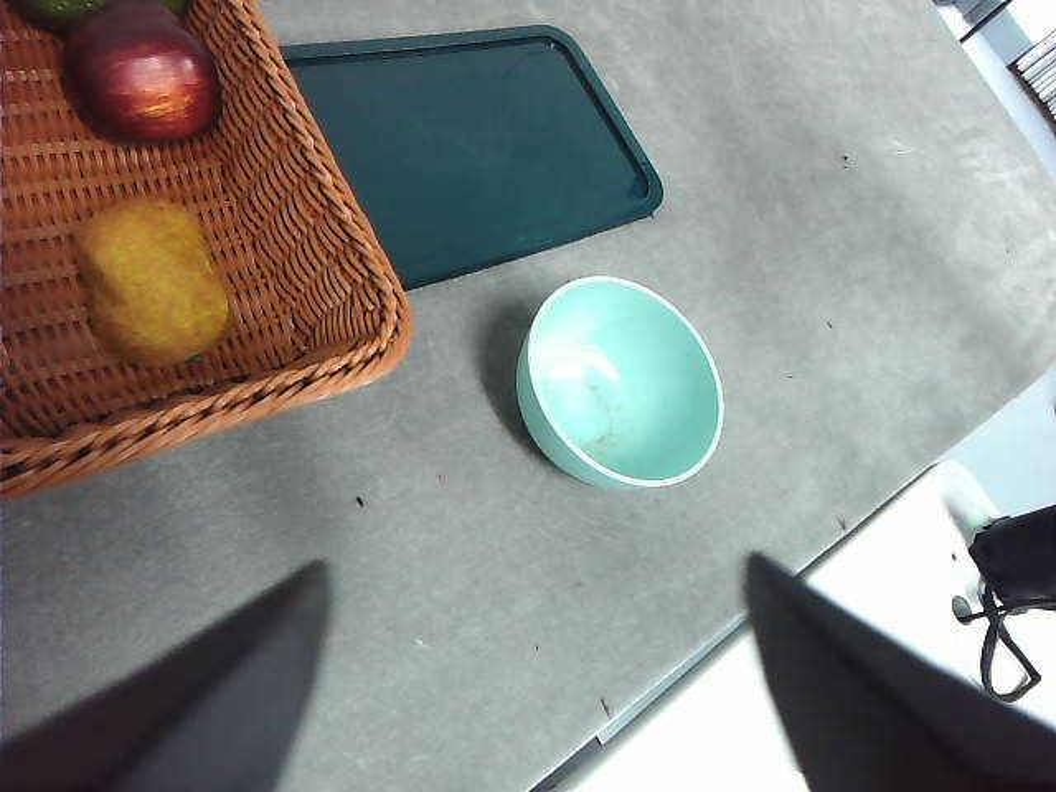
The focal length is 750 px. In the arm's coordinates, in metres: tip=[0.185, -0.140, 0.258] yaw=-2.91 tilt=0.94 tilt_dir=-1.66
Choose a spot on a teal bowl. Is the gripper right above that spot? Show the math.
Teal bowl: pixel (617, 378)
Going straight down, the gripper lands at: (316, 731)
Error right in the picture: about 0.149 m
Error up in the picture: about 0.202 m
Picture right, in the arm's axes = (cos(yaw), sin(yaw)) = (cos(-2.91), sin(-2.91)) = (-0.973, -0.230)
Picture up, in the arm's axes = (-sin(yaw), cos(yaw)) = (0.230, -0.973)
Move = error right * picture right + error up * picture up = 0.149 * (-0.973, -0.230) + 0.202 * (0.230, -0.973) = (-0.099, -0.231) m
Target = tip + move = (0.185, -0.140) + (-0.099, -0.231) = (0.086, -0.371) m
Length of the move = sqrt((-0.099)^2 + (-0.231)^2) = 0.251 m
Lined up (within 0.02 m)? 0.251 >= 0.02, so no
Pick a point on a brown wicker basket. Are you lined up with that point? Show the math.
Brown wicker basket: pixel (320, 312)
Going straight down, the gripper lands at: (316, 731)
Error right in the picture: about -0.031 m
Error up in the picture: about 0.180 m
Picture right, in the arm's axes = (cos(yaw), sin(yaw)) = (cos(-2.91), sin(-2.91)) = (-0.973, -0.230)
Picture up, in the arm's axes = (-sin(yaw), cos(yaw)) = (0.230, -0.973)
Move = error right * picture right + error up * picture up = -0.031 * (-0.973, -0.230) + 0.180 * (0.230, -0.973) = (0.072, -0.168) m
Target = tip + move = (0.185, -0.140) + (0.072, -0.168) = (0.257, -0.308) m
Length of the move = sqrt(0.072^2 + (-0.168)^2) = 0.183 m
Lined up (within 0.02 m)? 0.183 >= 0.02, so no
